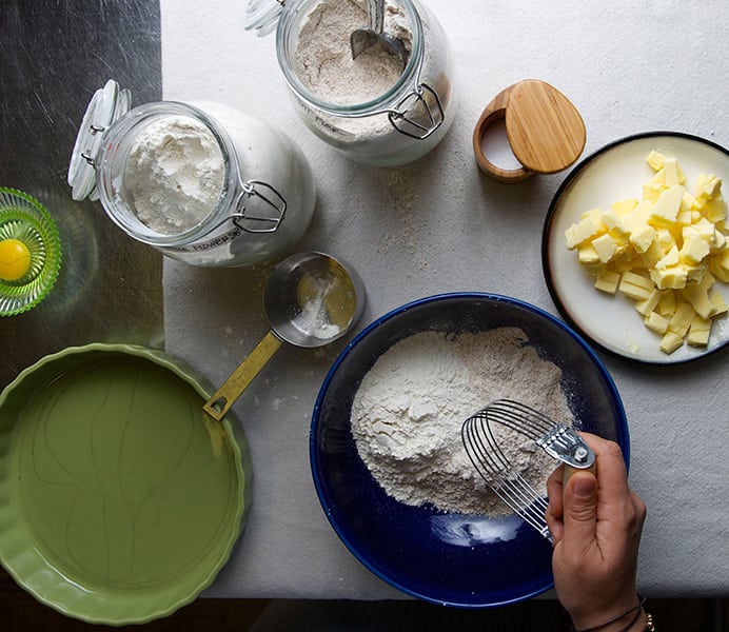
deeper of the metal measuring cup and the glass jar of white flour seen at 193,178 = the metal measuring cup
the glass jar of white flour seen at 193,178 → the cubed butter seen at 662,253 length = 40 cm
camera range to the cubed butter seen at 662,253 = 89 cm
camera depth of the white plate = 93 cm
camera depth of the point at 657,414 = 94 cm
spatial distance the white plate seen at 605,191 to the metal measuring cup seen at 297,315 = 30 cm
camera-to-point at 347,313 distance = 95 cm
